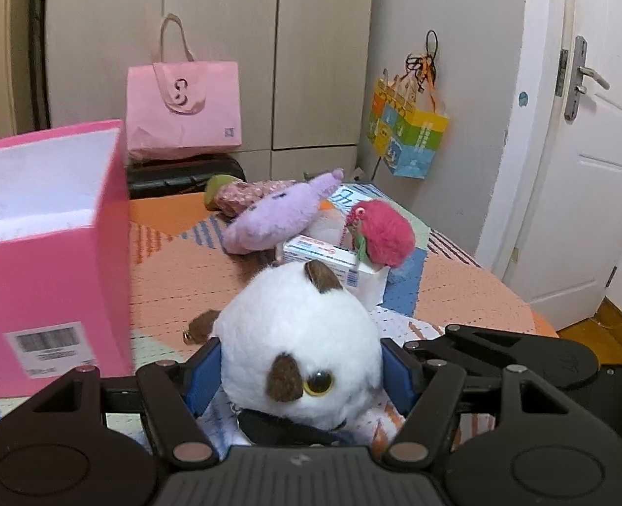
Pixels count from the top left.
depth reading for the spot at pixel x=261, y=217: 28 cm
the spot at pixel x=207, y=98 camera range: 92 cm
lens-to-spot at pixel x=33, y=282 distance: 14 cm
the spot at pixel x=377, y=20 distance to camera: 113 cm
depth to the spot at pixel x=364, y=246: 27 cm
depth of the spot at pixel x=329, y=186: 31 cm
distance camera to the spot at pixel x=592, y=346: 118 cm
